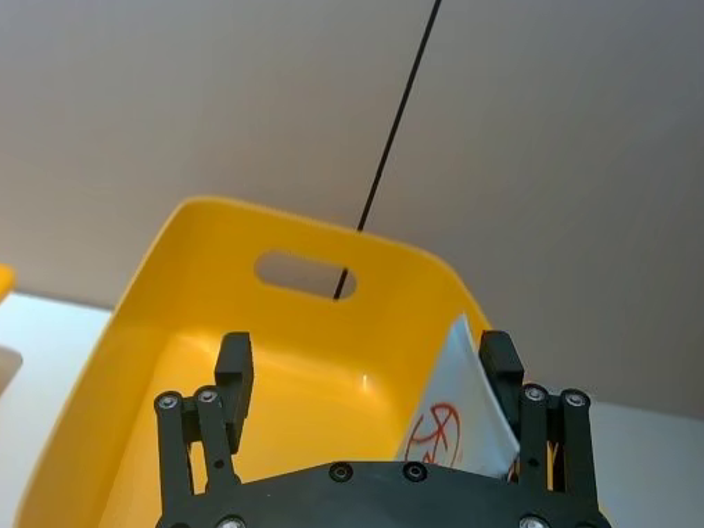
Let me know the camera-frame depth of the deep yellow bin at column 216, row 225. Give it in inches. 15.1 in
